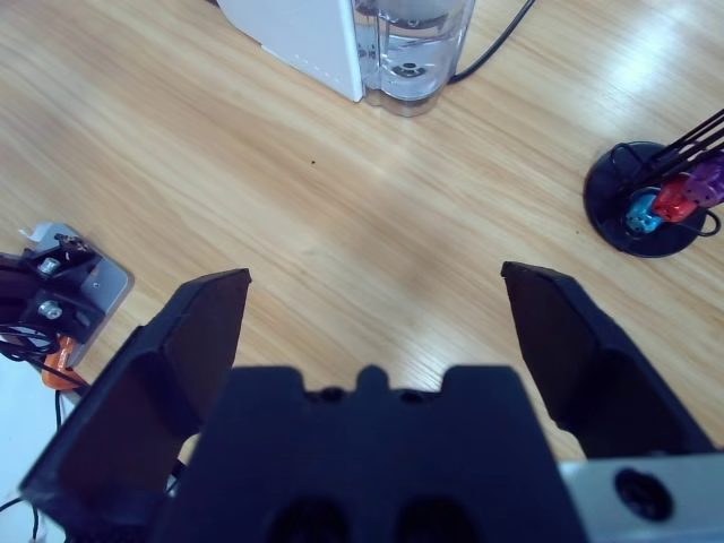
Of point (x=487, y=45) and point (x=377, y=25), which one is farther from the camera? point (x=487, y=45)
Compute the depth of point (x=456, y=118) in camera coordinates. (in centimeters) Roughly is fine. 33cm
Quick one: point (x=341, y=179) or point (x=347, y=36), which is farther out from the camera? point (x=341, y=179)
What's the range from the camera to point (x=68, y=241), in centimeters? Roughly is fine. 30cm
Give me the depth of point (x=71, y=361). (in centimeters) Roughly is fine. 32cm
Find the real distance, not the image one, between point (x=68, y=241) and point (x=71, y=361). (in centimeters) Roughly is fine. 11cm
